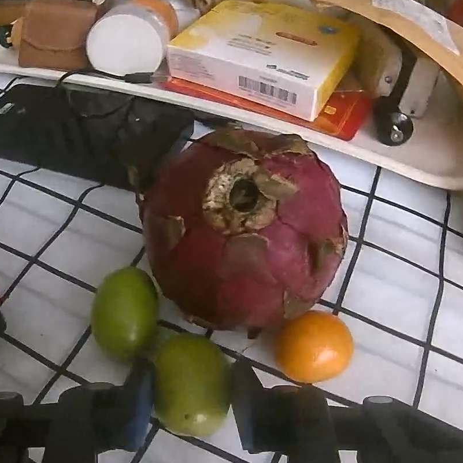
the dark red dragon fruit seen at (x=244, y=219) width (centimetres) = 7.1
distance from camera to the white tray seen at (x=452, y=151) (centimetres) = 24.1
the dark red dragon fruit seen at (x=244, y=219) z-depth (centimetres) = 13.0
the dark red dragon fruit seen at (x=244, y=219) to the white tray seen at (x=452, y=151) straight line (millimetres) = 200
